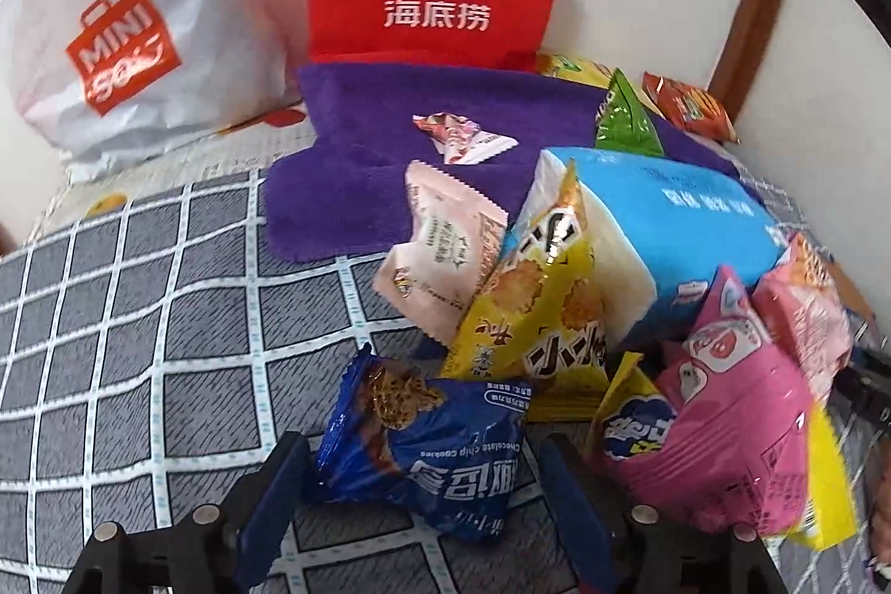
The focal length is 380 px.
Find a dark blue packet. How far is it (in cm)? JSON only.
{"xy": [436, 446], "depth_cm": 10.1}
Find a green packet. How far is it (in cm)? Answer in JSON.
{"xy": [624, 129], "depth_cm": 24.8}
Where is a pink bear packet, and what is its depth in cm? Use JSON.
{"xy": [430, 276], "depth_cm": 13.4}
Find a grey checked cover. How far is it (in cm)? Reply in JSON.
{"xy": [139, 357], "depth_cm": 12.7}
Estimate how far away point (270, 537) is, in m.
0.07
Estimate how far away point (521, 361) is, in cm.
11.5
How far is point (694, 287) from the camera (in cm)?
10.4
